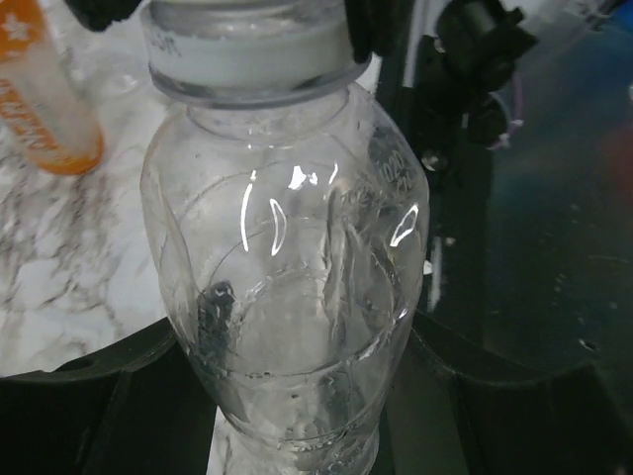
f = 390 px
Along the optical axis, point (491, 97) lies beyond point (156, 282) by 164 millimeters.
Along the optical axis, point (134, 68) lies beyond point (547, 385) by 363 millimeters.
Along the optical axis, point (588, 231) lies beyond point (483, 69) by 112 millimeters.
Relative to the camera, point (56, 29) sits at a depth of 397 millimeters.
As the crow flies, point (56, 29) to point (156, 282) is 290 millimeters.
